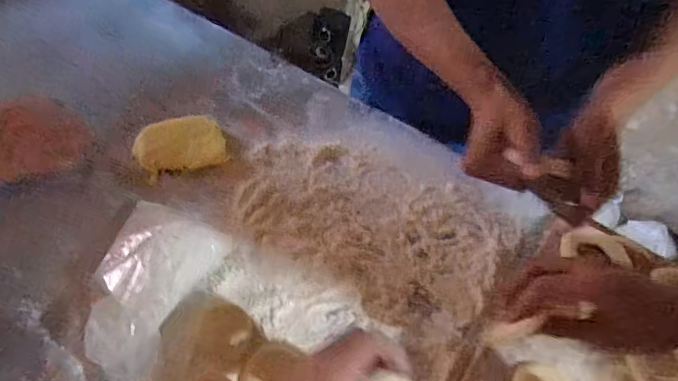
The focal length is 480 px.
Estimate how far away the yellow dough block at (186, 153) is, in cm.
66.8
